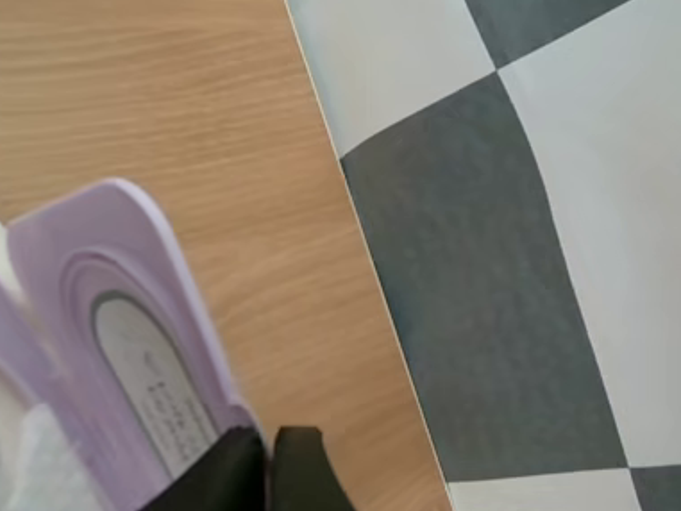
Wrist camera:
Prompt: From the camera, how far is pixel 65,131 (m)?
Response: 0.224 m

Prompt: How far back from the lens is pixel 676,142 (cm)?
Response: 21.5 cm

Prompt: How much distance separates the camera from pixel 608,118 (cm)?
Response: 23.2 cm

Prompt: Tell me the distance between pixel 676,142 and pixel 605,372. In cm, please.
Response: 8.5 cm

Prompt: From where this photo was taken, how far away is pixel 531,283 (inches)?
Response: 10.5 in

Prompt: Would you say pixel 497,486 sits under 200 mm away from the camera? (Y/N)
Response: N

